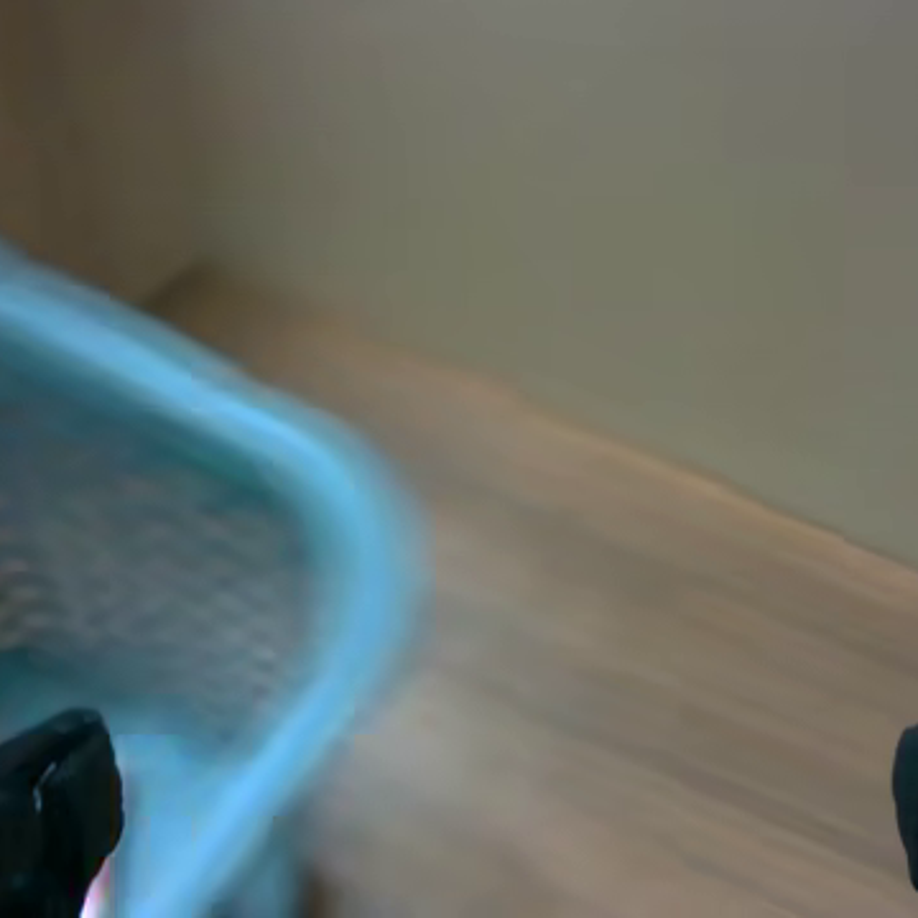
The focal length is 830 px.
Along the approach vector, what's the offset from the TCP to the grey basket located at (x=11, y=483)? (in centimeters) approximately 23.4 centimeters
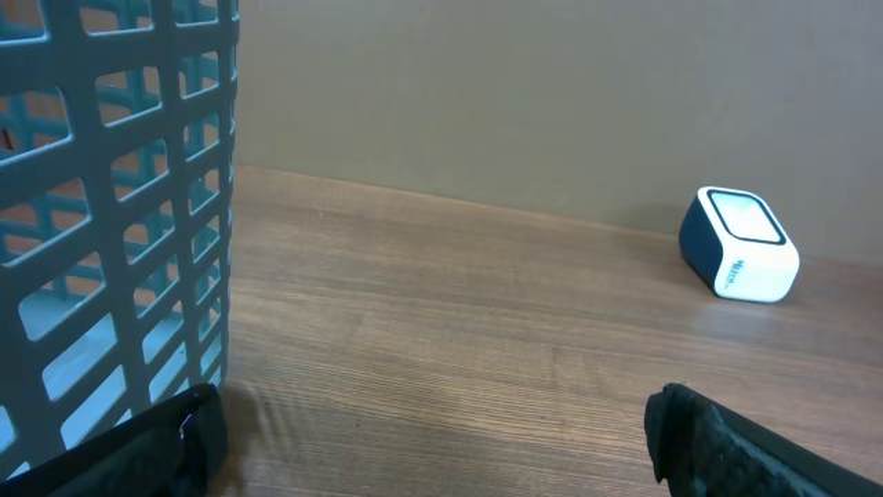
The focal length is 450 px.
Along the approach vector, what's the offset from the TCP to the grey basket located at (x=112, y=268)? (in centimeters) approximately 4.8 centimeters
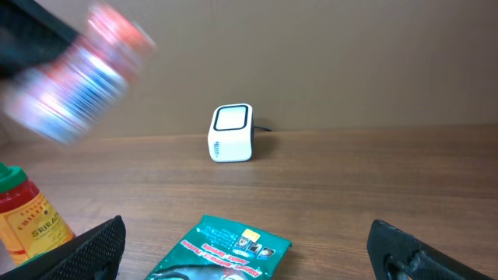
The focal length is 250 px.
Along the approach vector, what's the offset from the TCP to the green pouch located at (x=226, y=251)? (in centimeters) approximately 14.5 centimeters
